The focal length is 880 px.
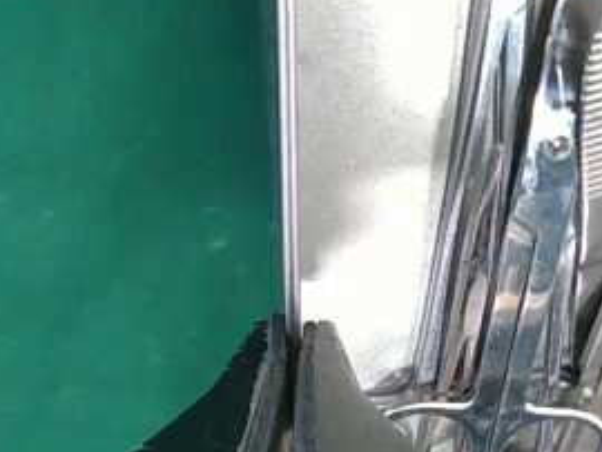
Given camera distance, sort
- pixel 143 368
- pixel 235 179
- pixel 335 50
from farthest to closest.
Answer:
pixel 143 368 → pixel 235 179 → pixel 335 50

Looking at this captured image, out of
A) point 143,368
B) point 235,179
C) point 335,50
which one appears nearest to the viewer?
point 335,50

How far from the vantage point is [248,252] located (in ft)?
0.573

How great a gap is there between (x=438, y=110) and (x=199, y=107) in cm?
4.2

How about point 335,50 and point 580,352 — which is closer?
point 335,50

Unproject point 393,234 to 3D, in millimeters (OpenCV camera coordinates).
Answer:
(17, 2, 163)

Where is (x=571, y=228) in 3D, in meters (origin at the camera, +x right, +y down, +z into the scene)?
(0.050, 0.000, 0.161)

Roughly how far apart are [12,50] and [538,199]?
0.095 meters

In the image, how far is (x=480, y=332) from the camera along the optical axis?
0.562ft

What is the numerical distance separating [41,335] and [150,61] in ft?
0.217

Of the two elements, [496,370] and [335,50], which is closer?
[335,50]

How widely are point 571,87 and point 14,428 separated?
0.139 meters

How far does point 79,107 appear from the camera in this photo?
6.14 inches

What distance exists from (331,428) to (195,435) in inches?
0.57

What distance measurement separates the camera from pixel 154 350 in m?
0.187

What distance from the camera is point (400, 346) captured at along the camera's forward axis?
175 millimetres

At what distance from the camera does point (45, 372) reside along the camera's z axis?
0.621 ft

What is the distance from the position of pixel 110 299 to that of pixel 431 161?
7.1cm

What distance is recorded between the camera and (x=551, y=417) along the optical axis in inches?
7.12

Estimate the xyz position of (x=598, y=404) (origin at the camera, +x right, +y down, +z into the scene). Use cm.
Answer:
(6.3, 3.7, 18.1)

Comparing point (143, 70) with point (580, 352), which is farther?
point (580, 352)

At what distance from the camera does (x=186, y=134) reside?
16.0 centimetres

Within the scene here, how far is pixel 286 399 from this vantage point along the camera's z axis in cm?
11.6
